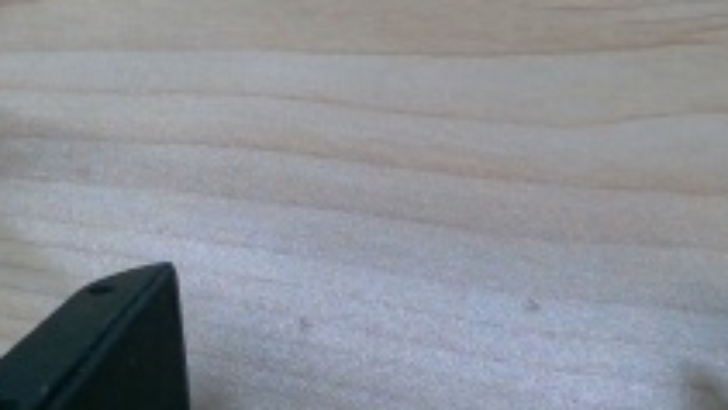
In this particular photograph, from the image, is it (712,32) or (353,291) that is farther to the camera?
(712,32)

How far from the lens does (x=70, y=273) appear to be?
0.376 ft

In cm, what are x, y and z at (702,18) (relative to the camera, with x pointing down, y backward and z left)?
(-3.4, -13.7, -6.2)

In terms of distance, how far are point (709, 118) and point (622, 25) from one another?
2.4 centimetres

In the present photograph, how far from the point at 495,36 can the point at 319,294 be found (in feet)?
0.194

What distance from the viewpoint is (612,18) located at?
138mm

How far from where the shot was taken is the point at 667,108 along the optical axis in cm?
12.6

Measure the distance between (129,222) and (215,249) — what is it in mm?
15

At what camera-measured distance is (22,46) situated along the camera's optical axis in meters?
0.142

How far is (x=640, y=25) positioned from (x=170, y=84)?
0.084m

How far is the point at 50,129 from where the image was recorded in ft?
0.428

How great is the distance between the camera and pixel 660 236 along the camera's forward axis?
11.2 centimetres

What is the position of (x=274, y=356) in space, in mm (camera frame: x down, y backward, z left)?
(22, -105, 13)

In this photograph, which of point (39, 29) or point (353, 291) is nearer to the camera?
point (353, 291)

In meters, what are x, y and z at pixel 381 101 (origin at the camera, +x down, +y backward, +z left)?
(-0.017, -0.130, -0.003)

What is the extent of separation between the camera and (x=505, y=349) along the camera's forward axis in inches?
4.08

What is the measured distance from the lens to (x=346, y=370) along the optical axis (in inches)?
4.06

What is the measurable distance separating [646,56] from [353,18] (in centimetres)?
5.3

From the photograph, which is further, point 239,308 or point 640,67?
point 640,67

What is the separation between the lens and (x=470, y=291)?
10.9 cm

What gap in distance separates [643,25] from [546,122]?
0.097 ft
